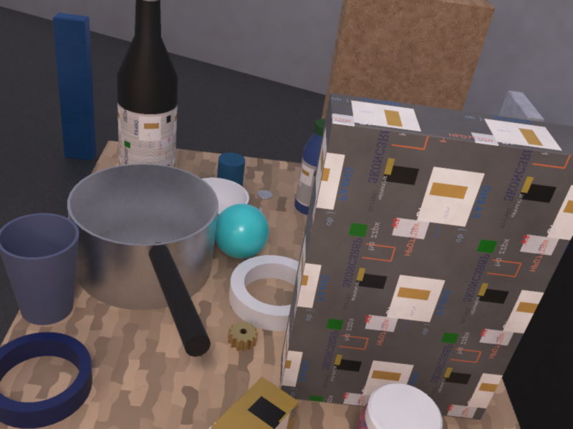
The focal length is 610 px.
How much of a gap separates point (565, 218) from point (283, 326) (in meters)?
0.33

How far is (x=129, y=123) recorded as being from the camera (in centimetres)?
77.1

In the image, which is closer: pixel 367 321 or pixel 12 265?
pixel 367 321

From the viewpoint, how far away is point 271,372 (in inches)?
25.21

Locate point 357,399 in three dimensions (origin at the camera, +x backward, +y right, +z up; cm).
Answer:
(-61.2, 7.2, -18.7)

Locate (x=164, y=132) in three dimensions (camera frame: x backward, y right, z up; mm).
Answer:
(-787, -158, 106)

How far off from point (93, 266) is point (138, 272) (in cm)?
5.3

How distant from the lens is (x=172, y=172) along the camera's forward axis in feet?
2.53

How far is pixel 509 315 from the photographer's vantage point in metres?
0.54

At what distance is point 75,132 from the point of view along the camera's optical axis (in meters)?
2.35

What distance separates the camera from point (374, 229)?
0.49m

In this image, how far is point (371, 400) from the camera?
0.48 m

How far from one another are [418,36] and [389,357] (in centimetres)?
143.2

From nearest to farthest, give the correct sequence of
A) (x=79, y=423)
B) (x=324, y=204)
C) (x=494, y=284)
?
(x=324, y=204) < (x=494, y=284) < (x=79, y=423)

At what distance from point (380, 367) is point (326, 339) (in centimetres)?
6.4

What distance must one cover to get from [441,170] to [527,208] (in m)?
0.08

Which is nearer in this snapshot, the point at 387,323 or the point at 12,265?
the point at 387,323

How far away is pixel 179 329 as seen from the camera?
519mm

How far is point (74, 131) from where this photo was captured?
7.695ft

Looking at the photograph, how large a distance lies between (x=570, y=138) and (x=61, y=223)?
0.50m

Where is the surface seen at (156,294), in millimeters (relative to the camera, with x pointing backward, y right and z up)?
(-681, -146, -90)

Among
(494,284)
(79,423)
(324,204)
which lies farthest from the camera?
(79,423)
